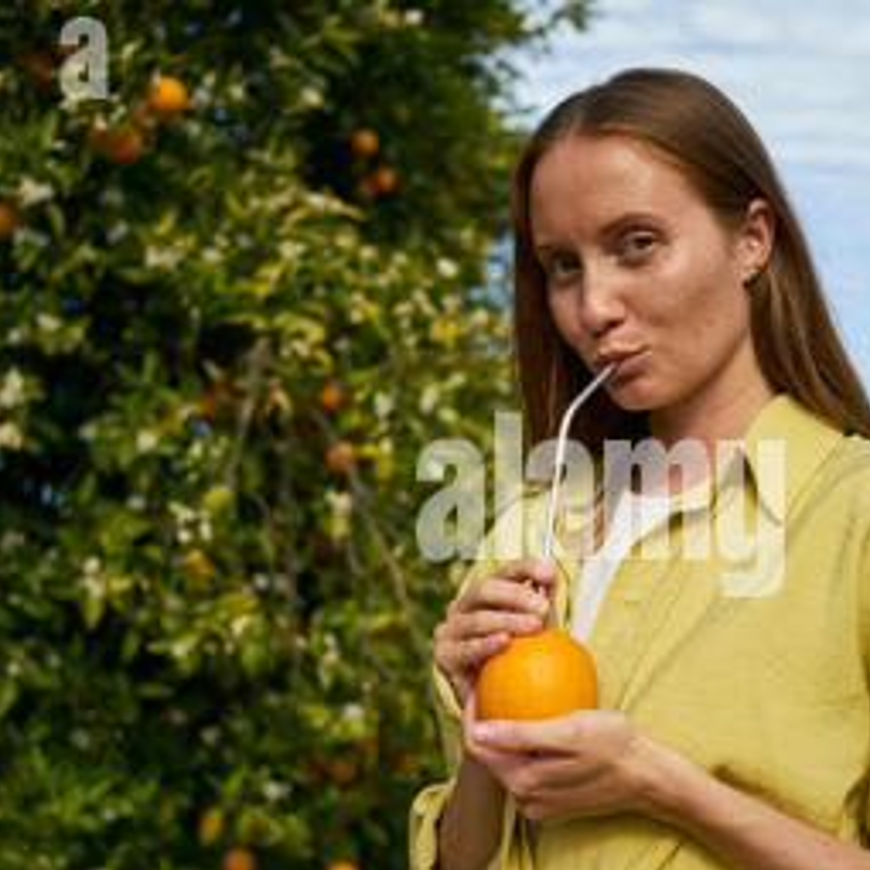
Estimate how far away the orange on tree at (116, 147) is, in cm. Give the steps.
Edge pixels: (92, 142), (146, 142)
Actual size ≈ 9.7 cm
Apparent size = 146 - 92 = 54 px
Focal length ≈ 2020 px
Depth = focal length * actual size / apparent size = 2020 * 9.7 / 54 = 362.9 cm
